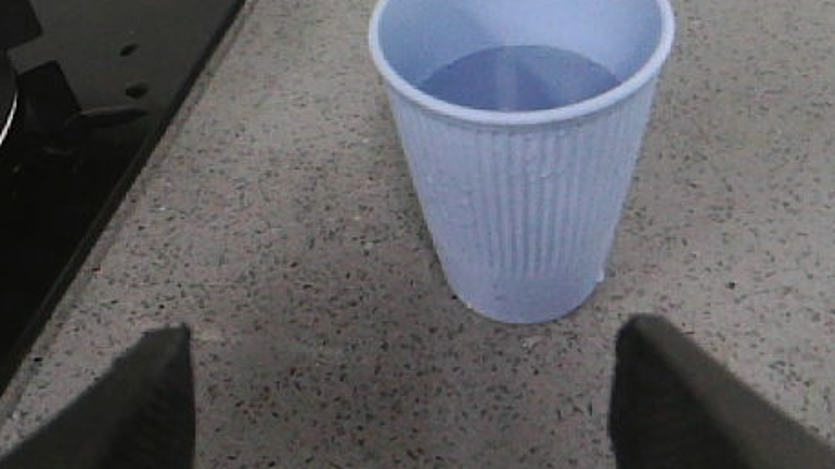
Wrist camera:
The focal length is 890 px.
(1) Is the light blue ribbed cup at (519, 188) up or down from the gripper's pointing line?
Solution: You'd move down.
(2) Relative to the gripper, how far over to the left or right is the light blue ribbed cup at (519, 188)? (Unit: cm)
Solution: 3.0 centimeters to the right, roughly.
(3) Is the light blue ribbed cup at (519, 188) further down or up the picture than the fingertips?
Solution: In the picture, the light blue ribbed cup at (519, 188) appears further up.
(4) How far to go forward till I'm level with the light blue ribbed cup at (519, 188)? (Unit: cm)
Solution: Estimated 11.7 centimeters.
